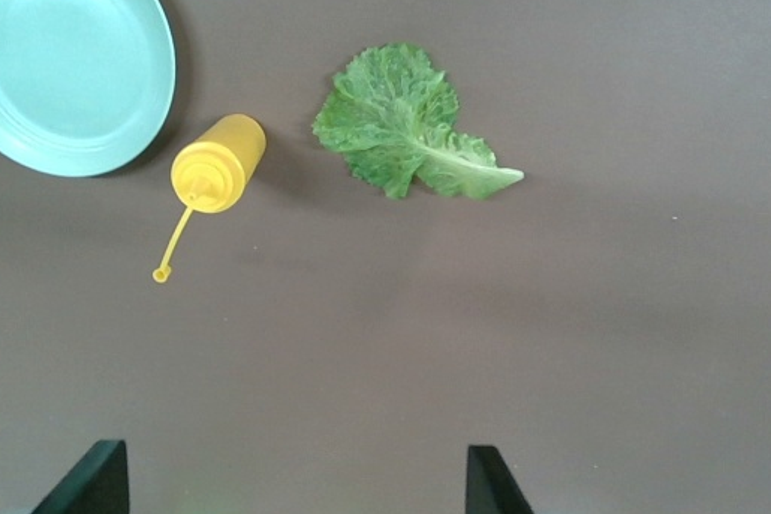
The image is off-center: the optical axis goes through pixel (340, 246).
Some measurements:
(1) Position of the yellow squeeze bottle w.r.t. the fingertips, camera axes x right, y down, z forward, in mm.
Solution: (-70, -108, 199)
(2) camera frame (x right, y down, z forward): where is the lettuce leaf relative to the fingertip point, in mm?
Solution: (50, -167, 314)
